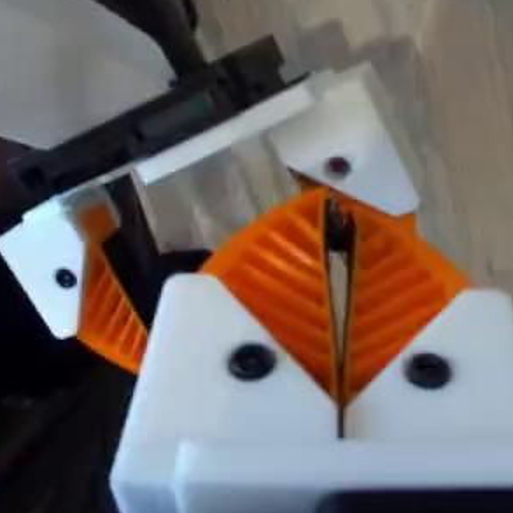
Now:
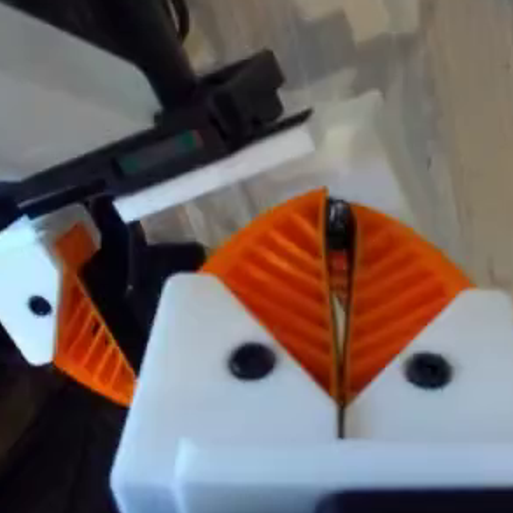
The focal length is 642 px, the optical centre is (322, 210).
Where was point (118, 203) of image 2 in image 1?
[140, 167]
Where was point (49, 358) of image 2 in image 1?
[74, 331]
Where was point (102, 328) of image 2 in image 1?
[123, 300]
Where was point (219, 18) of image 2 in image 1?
[223, 31]
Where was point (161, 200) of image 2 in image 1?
[178, 160]
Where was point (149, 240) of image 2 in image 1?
[161, 248]
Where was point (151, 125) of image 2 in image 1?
[167, 88]
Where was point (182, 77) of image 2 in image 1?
[193, 56]
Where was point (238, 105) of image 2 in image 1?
[244, 71]
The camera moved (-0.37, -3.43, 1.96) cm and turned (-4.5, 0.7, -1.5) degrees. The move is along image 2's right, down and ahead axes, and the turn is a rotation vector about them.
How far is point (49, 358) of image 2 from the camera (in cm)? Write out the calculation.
In image 1: (74, 331)
Lens distortion: small
Without the rotation = (74, 331) rotated by (4.5, -0.7, 1.5) degrees = (65, 273)
Disparity in y = 273 − 358 = -85 px
Pixels from centre = 273 − 210 = 63 px
Depth = (focal length × move down − pixels from centre × move ahead) ÷ disparity = (642 × (-3.43) − 63 × 1.96) ÷ (-85) = (-2202.06 − 123.48) ÷ (-85) = -2325.54 ÷ (-85) = 27.4 cm
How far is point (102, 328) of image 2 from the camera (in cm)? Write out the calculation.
In image 1: (123, 300)
Lens distortion: small
Without the rotation = (123, 300) rotated by (4.5, -0.7, 1.5) degrees = (114, 244)
Disparity in y = 244 − 328 = -84 px
Pixels from centre = 244 − 210 = 34 px
Depth = (focal length × move down − pixels from centre × move ahead) ÷ disparity = (642 × (-3.43) − 34 × 1.96) ÷ (-84) = (-2202.06 − 66.64) ÷ (-84) = -2268.7 ÷ (-84) = 27.0 cm
